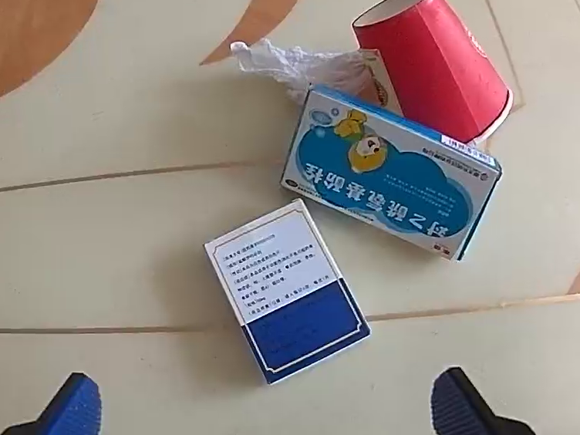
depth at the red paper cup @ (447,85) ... 23.1 centimeters.
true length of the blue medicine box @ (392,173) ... 11.2 centimeters.
